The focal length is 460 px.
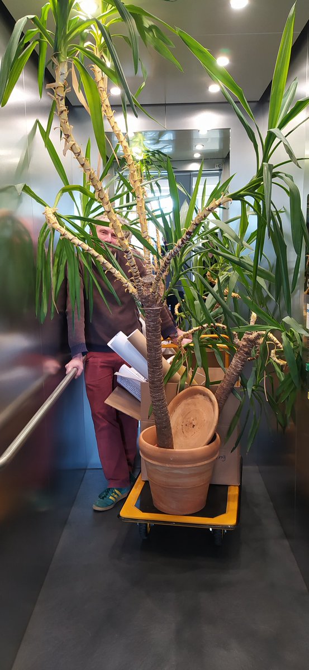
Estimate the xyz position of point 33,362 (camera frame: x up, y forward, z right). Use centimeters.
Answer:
(-11, 184, -48)

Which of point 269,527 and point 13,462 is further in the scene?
point 269,527

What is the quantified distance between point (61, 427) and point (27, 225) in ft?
3.42

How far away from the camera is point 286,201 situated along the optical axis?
2.18 m

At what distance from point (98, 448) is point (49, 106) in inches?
71.5

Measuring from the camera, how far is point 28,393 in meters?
1.76

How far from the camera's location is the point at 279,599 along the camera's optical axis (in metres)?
1.77

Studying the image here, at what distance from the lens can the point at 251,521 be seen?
7.58ft

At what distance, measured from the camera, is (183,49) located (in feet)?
6.99

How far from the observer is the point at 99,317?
8.50 ft

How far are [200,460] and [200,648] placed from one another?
62 centimetres

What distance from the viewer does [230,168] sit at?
2.83 metres

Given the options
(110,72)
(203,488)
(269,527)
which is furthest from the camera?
(269,527)

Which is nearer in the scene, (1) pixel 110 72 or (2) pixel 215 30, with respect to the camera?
(1) pixel 110 72

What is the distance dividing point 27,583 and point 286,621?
952mm

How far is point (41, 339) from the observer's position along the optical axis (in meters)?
2.00

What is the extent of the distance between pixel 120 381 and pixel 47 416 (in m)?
0.37

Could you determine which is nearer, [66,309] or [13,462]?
[13,462]

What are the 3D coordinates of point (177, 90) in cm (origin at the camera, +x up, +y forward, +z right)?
(136, 256, 13)

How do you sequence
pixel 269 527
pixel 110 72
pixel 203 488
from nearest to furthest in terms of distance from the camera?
pixel 110 72
pixel 203 488
pixel 269 527

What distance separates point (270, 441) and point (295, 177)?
1389mm

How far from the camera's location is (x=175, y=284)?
1.62m

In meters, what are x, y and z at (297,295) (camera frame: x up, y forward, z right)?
(0.17, 1.94, 0.60)
